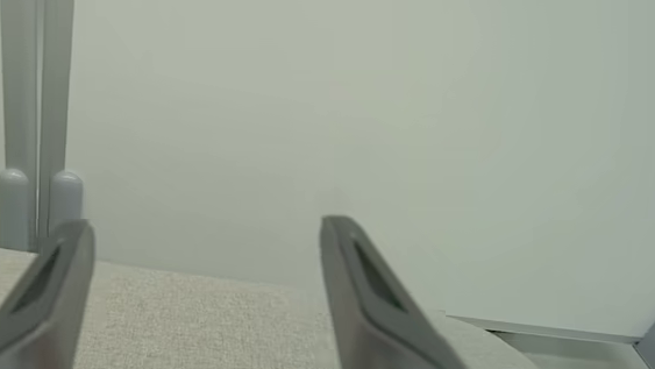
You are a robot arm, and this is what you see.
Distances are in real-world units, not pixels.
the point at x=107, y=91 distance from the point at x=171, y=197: 13 cm
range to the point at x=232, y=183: 60 cm
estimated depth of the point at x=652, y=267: 73 cm
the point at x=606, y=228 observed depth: 69 cm
